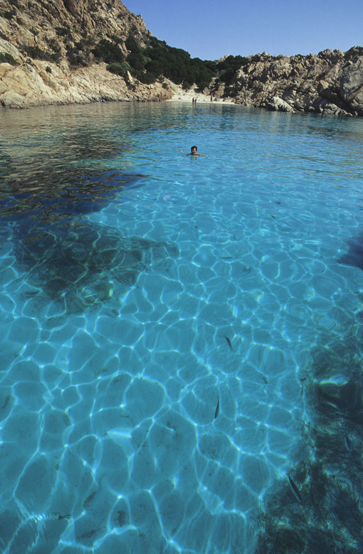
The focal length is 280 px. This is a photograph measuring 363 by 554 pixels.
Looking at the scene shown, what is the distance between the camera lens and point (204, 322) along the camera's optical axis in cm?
482

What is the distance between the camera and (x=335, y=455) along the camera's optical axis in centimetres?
319

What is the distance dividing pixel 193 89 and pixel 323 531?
284ft

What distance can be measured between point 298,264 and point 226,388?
3640mm

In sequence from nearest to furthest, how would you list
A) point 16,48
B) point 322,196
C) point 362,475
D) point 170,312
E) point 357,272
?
point 362,475 < point 170,312 < point 357,272 < point 322,196 < point 16,48

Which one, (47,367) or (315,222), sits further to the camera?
(315,222)

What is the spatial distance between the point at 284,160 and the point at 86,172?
10.1 metres

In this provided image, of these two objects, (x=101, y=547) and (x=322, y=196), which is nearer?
(x=101, y=547)

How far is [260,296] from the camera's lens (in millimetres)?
5422

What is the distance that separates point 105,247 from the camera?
6.37m

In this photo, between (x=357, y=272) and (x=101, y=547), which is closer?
(x=101, y=547)

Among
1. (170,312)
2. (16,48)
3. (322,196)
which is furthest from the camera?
(16,48)

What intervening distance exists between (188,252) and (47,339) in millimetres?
3446

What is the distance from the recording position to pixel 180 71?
6925 cm

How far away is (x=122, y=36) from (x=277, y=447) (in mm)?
87620

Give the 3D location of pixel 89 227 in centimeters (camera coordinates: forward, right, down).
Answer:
(716, -237, -128)

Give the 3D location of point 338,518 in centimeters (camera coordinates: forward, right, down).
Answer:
(271, 153, 235)

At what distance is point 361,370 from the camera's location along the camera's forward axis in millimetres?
4125

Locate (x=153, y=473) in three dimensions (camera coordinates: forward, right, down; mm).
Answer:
(3039, -303, 2147)

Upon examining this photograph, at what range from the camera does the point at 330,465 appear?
10.2 feet

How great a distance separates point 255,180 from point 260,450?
10.2 metres

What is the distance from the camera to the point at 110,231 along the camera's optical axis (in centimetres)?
701

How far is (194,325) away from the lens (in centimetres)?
477
